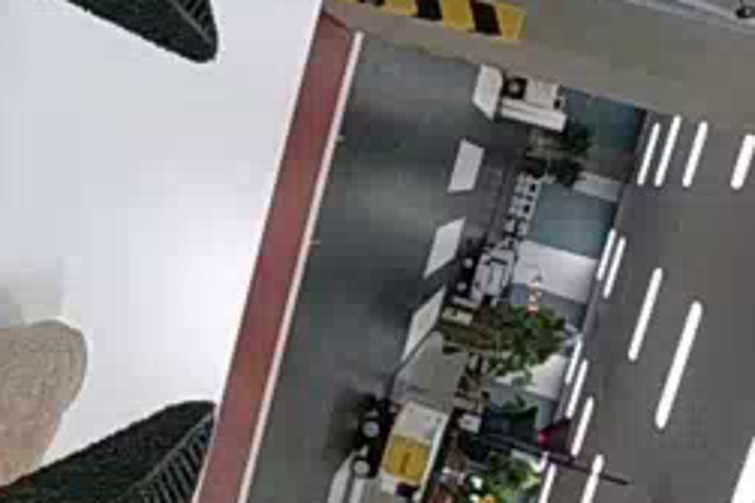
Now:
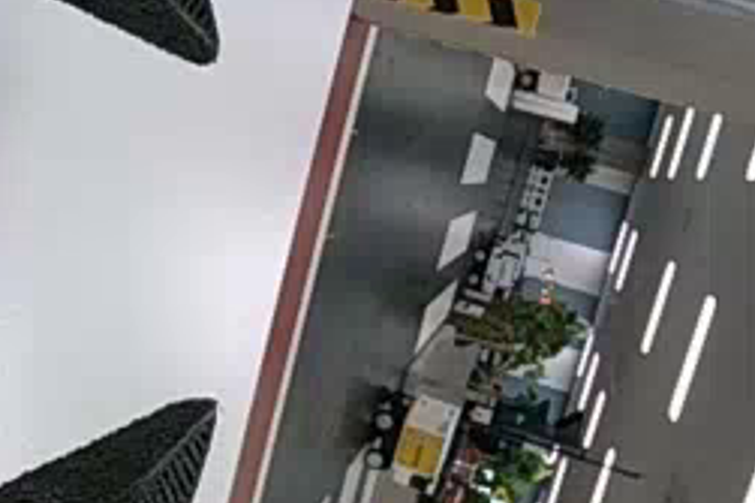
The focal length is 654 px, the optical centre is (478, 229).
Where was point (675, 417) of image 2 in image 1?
[662, 423]
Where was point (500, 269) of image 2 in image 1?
[488, 276]
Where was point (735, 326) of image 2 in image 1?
[721, 332]
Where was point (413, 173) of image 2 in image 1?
[400, 179]
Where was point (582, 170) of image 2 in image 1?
[570, 177]
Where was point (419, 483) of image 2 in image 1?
[406, 491]
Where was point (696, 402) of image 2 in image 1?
[683, 408]
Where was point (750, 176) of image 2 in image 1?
[735, 183]
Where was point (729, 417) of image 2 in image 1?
[715, 423]
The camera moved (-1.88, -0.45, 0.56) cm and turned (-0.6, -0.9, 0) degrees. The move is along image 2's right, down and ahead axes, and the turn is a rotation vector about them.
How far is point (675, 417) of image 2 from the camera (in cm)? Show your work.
Match in image 1: (662, 423)
Lens distortion: small
Corrected for the turn = (662, 423) rotated by (0.6, 0.9, 0) degrees = (673, 416)
Shift in x = 673 - 675 = -2 px, too small to triangulate
Depth ≈ 627.6 cm
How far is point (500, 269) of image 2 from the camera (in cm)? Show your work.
Match in image 1: (488, 276)
Lens distortion: small
Corrected for the turn = (488, 276) rotated by (0.6, 0.9, 0) degrees = (498, 269)
Shift in x = 498 - 500 = -2 px, too small to triangulate
Depth ≈ 950.9 cm
